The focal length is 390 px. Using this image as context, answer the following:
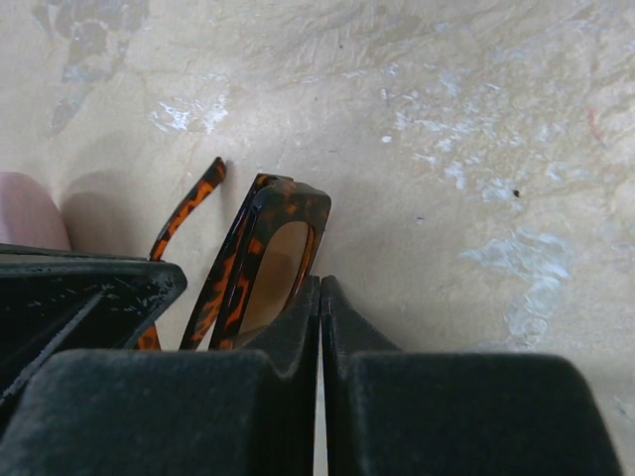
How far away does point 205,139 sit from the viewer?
0.17m

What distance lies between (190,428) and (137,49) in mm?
205

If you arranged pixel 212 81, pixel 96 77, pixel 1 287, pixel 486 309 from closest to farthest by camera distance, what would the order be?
pixel 1 287
pixel 486 309
pixel 212 81
pixel 96 77

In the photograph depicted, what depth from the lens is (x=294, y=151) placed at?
156 mm

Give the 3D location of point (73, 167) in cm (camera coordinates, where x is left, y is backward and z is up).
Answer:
(13.5, -20.8, 4.1)

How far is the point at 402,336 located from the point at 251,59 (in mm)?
127

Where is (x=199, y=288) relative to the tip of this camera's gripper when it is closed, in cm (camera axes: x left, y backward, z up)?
(5.6, -3.0, -0.5)

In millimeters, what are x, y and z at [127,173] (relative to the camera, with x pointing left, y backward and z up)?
(98, -193, 35)

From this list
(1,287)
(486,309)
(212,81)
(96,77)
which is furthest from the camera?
(96,77)

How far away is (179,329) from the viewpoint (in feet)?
0.61

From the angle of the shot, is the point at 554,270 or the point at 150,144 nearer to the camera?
the point at 554,270

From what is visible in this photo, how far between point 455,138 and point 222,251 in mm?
86

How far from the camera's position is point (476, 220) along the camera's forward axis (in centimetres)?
13.1

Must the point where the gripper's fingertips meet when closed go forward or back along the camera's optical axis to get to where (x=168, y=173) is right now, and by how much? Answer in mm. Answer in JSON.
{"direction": "forward", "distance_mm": 33}

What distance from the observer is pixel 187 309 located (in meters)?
0.18

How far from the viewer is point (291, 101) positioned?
0.15 m

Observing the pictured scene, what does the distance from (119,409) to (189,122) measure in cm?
16.6

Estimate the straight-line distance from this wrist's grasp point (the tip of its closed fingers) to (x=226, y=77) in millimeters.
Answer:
98

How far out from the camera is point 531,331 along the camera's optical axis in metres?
0.13

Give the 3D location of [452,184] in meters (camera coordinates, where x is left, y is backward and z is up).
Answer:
(-0.044, -0.133, 0.020)

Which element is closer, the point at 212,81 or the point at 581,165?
the point at 581,165

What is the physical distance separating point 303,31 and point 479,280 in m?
0.12

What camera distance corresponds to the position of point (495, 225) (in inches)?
5.07

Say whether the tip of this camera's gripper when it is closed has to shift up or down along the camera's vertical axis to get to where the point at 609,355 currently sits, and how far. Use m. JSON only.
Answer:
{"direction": "down", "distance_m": 0.019}

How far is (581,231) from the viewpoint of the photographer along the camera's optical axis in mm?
119

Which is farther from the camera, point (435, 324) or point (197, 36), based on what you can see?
point (197, 36)
